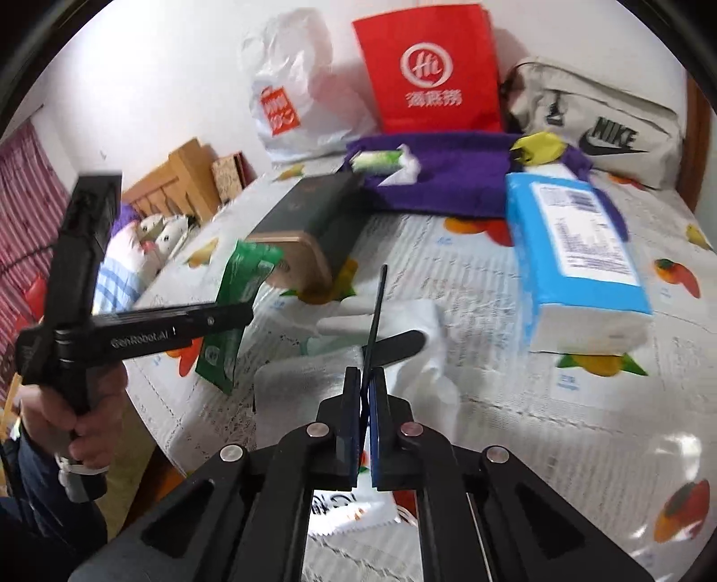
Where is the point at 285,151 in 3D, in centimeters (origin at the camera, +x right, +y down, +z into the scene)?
(-17.0, -32.9, 51.3)

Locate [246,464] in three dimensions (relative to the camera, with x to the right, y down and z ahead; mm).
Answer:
(-33, 45, 63)

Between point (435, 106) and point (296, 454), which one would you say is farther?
point (435, 106)

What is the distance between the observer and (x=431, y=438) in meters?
0.072

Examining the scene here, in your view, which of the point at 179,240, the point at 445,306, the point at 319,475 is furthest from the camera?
the point at 179,240

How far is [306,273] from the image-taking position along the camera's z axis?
0.776 feet

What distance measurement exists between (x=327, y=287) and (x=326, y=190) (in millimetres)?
95

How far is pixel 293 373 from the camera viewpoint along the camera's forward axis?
0.186m

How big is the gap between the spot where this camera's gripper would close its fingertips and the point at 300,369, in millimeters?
72

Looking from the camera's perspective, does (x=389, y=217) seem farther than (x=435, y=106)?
No

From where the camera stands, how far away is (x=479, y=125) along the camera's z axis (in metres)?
0.371

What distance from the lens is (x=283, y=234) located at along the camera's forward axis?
0.216 m

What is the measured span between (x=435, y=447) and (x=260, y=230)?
0.746 ft

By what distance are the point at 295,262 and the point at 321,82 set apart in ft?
1.262

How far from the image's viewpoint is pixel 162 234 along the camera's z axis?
1.000 m

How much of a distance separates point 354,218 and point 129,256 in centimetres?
105.1

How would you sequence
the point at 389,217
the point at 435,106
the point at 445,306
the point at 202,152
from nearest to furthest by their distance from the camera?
the point at 445,306 → the point at 389,217 → the point at 435,106 → the point at 202,152

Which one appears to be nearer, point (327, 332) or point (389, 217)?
point (327, 332)

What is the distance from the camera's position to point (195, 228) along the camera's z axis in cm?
103.4

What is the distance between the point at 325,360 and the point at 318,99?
45.0 centimetres

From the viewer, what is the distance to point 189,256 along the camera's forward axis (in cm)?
38.3

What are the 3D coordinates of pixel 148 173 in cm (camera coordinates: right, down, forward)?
(-111.3, -67.6, 97.4)

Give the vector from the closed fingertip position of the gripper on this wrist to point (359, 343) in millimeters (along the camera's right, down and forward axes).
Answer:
(-4, -11, 49)

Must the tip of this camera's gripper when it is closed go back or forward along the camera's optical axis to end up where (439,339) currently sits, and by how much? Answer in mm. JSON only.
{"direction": "forward", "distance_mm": 39}

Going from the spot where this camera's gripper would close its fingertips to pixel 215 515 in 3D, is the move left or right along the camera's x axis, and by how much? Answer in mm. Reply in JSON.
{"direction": "left", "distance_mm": 34}

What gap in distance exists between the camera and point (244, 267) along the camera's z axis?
205 mm

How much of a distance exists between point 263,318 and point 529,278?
22.3 cm
